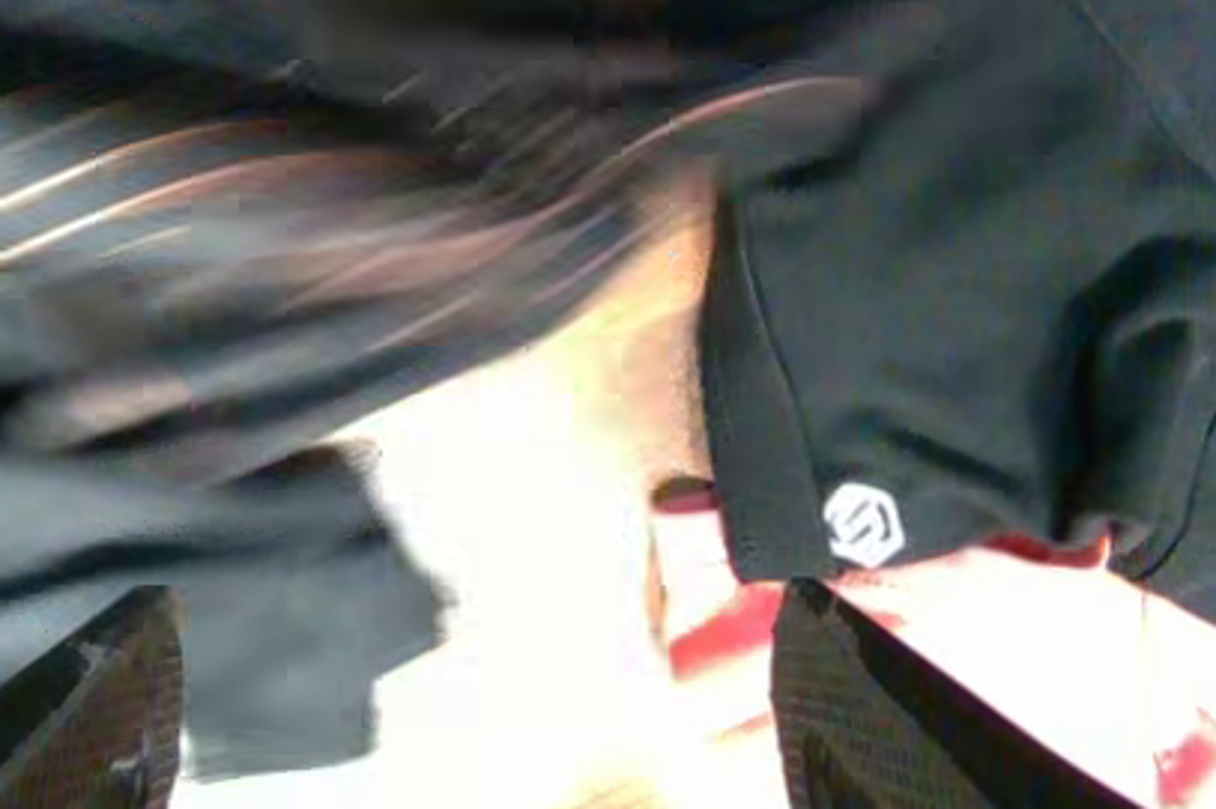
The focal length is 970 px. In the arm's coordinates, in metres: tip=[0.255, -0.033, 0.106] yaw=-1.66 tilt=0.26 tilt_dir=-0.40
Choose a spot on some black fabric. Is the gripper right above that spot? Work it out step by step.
Black fabric: pixel (1065, 311)
Where the gripper would land: (427, 370)
Error right in the image ≈ 0.127 m
Error up in the image ≈ 0.017 m
Image right, in the arm's axes = (cos(yaw), sin(yaw)) = (cos(-1.66), sin(-1.66)) = (-0.089, -0.996)
Image up, in the arm's axes = (-sin(yaw), cos(yaw)) = (0.996, -0.089)
Move = error right · image right + error up · image up = 0.127 · (-0.089, -0.996) + 0.017 · (0.996, -0.089) = (0.006, -0.128) m
Target = tip + move = (0.255, -0.033) + (0.006, -0.128) = (0.261, -0.161) m
Length of the move = √(0.006² + (-0.128)²) = 0.128 m
Lined up (within 0.02 m)? 0.128 ≥ 0.02, so no
